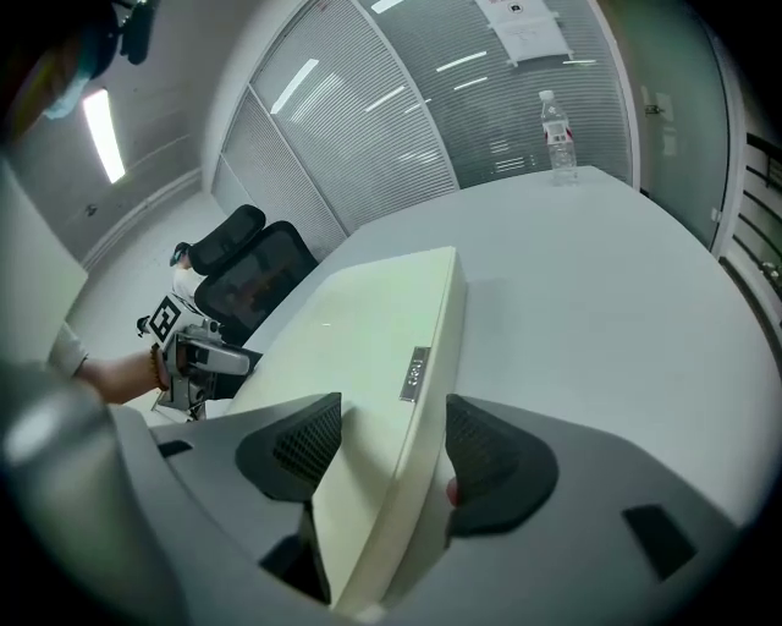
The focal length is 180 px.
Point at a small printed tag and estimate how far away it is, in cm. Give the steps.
Location: (418, 374)
Opposite edges: (407, 402), (422, 348)
Size in pixels = √((422 - 407)² + (402 - 348)²) = 56 px
Actual size ≈ 3.2 cm
Distance = focal length · actual size / size in pixels = 180 · 3.2 / 56 = 10.3 cm
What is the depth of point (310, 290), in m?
0.449
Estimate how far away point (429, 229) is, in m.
0.400
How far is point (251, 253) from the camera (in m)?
0.521
